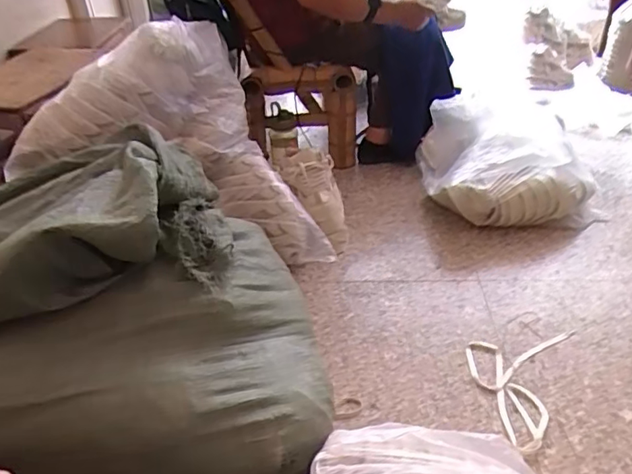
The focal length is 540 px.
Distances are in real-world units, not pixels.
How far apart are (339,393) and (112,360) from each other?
436 mm

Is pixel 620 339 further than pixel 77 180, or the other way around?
pixel 620 339

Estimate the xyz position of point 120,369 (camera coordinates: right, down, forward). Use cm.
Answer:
(-25.5, 17.4, 71.0)

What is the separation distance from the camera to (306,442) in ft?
2.468

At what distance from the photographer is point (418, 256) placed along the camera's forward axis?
132.2 centimetres

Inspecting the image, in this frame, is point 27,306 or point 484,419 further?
point 484,419

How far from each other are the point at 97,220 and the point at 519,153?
44.00 inches

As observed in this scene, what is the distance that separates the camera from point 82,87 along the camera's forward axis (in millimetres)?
883

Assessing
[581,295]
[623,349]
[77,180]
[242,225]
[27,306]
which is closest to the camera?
[27,306]

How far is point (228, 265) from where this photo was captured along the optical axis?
789mm

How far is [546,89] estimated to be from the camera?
6.812ft

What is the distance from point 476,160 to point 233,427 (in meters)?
0.968

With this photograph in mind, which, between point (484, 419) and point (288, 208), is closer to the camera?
point (484, 419)

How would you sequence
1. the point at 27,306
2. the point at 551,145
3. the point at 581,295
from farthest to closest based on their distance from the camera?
1. the point at 551,145
2. the point at 581,295
3. the point at 27,306

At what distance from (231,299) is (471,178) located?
2.649ft

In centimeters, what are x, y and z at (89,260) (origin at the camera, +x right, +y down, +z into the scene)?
(-28.7, 2.9, 68.6)

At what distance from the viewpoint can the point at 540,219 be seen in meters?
1.388

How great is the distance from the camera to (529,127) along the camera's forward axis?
4.888 ft

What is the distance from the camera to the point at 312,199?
4.260 ft

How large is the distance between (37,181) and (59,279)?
224mm

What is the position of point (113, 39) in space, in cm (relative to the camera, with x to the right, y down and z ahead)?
(-46.7, -45.6, 125.3)

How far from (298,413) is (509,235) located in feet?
2.810

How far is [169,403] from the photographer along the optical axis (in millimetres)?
698
